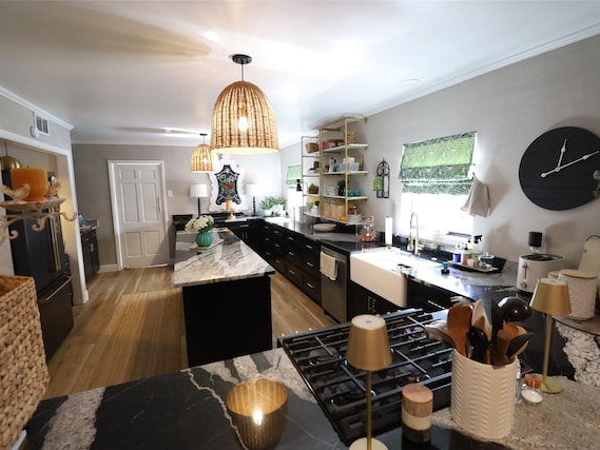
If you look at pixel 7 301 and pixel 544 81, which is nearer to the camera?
pixel 7 301

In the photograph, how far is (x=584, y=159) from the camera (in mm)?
1840

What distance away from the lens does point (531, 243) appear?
207cm

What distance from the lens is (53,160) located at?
13.9ft

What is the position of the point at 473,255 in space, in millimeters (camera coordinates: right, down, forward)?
(1326, 233, 2402)

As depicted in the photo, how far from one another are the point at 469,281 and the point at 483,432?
4.92 ft

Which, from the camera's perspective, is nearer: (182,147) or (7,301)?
(7,301)

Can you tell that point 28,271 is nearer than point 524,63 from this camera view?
No

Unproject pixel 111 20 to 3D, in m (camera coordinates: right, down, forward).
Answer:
(-0.98, -1.06, 1.70)

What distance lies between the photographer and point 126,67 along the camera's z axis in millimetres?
2332

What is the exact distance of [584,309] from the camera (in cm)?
144

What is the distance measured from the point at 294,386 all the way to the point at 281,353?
21cm

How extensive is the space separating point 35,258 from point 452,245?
3748 millimetres

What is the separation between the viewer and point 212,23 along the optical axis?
5.61 ft

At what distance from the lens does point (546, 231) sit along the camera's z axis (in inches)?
81.9

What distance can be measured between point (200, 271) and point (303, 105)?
2.04 meters

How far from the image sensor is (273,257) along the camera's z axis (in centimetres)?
581

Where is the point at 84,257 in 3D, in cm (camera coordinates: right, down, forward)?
(-333, 51, 507)

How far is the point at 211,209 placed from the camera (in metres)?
6.63

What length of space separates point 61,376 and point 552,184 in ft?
12.9

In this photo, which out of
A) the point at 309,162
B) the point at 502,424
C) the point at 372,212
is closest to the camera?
the point at 502,424

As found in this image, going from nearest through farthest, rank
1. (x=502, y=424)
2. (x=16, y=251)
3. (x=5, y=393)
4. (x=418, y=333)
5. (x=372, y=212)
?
1. (x=5, y=393)
2. (x=502, y=424)
3. (x=418, y=333)
4. (x=16, y=251)
5. (x=372, y=212)

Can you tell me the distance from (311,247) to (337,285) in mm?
852
